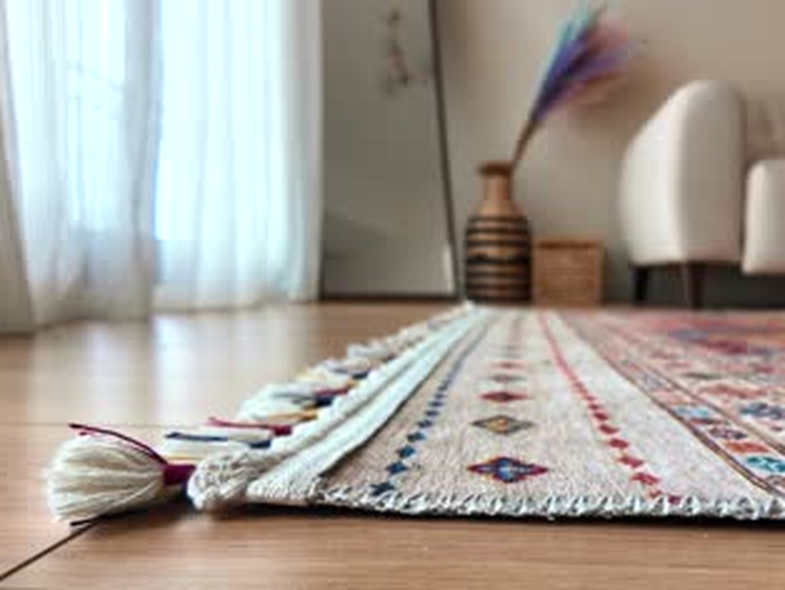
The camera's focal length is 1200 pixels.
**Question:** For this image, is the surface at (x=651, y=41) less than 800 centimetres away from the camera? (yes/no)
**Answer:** Yes

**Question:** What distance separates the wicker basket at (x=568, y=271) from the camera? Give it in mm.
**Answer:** 4229 millimetres

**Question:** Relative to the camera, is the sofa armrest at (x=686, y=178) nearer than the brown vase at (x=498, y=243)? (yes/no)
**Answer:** Yes

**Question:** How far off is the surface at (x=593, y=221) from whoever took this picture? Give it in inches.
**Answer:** 180.3 inches

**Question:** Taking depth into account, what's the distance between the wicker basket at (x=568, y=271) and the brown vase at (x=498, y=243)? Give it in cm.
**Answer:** 27.9 centimetres

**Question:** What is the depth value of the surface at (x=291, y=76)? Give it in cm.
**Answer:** 362.6 centimetres

